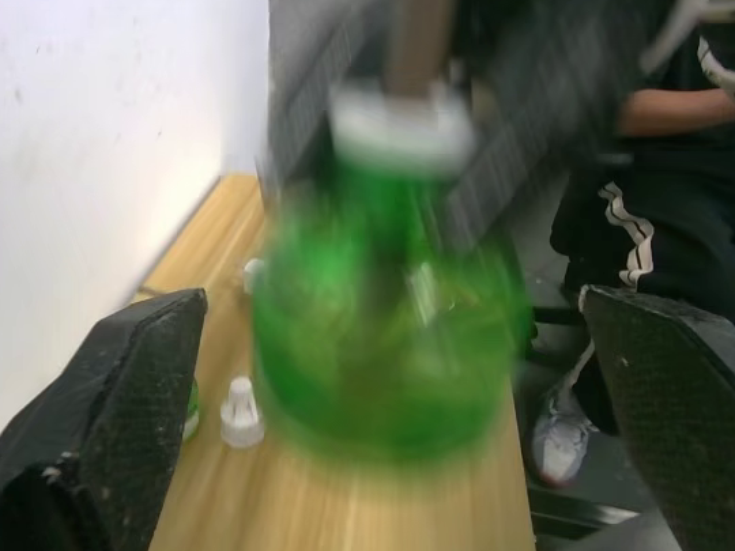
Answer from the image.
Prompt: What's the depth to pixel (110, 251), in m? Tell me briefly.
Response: The camera is separated from pixel (110, 251) by 0.389 metres.

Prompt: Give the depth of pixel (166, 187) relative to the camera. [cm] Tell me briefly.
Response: Pixel (166, 187) appears at a camera distance of 47.0 centimetres.

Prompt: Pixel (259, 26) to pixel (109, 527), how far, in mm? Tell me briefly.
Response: Pixel (109, 527) lies at a distance from pixel (259, 26) of about 707 millimetres.

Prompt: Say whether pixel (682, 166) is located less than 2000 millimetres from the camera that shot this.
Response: Yes

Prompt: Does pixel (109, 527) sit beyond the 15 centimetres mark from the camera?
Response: No

